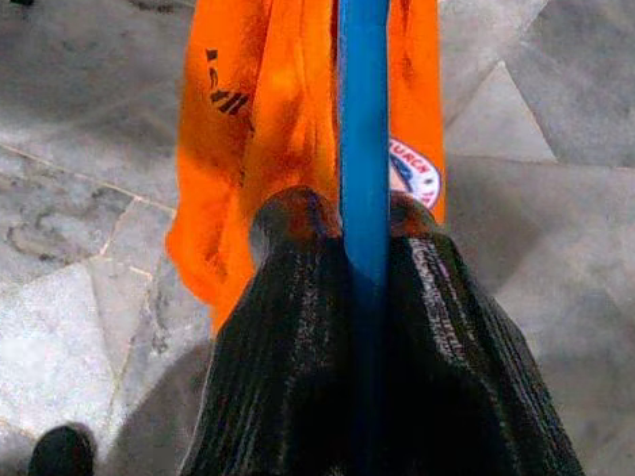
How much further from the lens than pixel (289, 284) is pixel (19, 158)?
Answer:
about 65.5cm
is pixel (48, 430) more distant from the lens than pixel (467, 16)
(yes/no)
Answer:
no
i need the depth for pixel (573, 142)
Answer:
about 76.5cm
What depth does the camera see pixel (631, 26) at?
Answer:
about 81.7cm
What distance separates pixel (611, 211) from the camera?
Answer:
about 74.6cm
